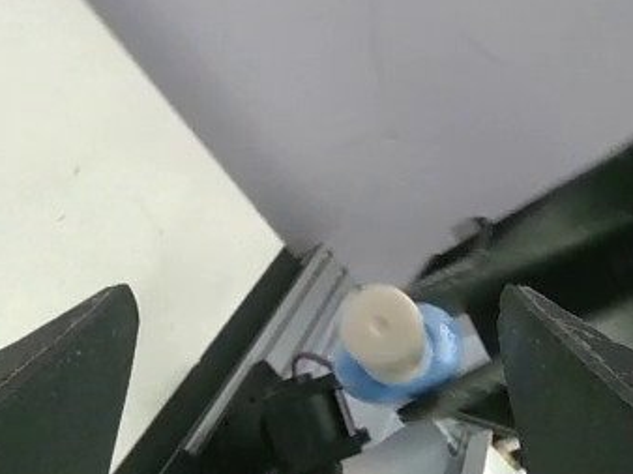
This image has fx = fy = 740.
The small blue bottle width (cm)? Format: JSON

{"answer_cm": 3}

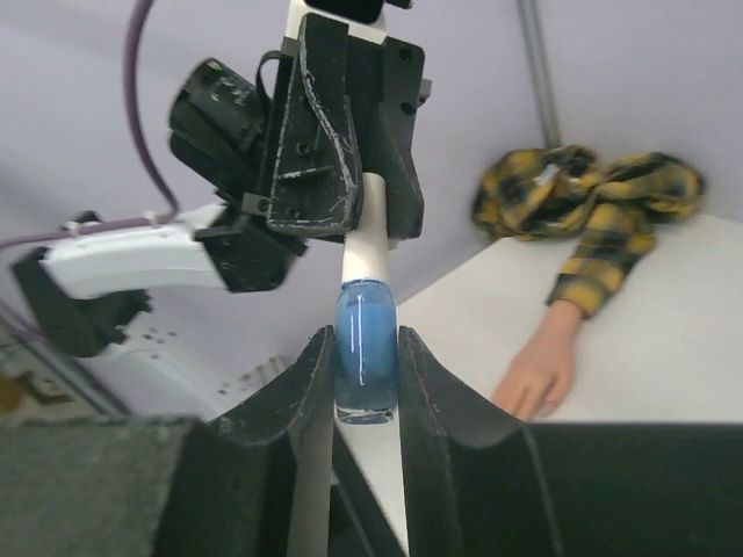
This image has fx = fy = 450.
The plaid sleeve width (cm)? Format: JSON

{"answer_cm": 8}

